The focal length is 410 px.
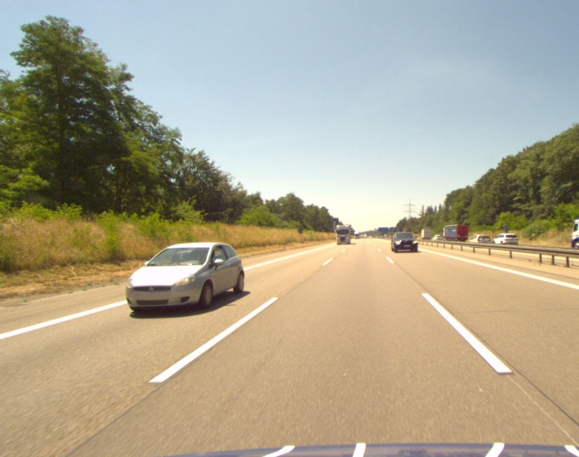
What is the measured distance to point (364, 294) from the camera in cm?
1100

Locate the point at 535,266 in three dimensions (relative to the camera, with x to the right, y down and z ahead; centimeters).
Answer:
(1087, 169, 1623)

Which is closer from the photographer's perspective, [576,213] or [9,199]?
[9,199]

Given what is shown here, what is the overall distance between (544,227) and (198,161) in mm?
63415

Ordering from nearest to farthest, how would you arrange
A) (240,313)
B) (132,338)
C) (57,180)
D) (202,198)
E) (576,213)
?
(132,338) < (240,313) < (57,180) < (576,213) < (202,198)

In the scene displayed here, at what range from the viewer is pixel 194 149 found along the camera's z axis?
82271 mm

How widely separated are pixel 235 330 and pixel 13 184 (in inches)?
1340

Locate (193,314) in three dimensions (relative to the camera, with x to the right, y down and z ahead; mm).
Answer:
(-2040, 1942, 9652)

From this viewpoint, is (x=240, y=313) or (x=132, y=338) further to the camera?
(x=240, y=313)

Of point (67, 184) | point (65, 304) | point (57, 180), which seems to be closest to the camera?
point (65, 304)

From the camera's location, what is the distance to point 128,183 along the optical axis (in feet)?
147

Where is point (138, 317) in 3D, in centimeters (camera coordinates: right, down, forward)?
(-317, 198, 964)

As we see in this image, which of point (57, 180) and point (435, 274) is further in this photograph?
point (57, 180)

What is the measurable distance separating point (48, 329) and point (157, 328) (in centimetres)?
250

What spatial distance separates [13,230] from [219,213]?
209 feet

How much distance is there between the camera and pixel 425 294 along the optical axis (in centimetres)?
1041

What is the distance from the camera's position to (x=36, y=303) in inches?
516

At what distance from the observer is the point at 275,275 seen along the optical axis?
1798 cm

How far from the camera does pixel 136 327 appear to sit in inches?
338

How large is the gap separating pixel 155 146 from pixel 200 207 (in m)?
32.8

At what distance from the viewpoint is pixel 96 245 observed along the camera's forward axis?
21100 mm

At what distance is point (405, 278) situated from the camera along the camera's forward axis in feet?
47.2

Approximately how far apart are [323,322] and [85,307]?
7.12 meters
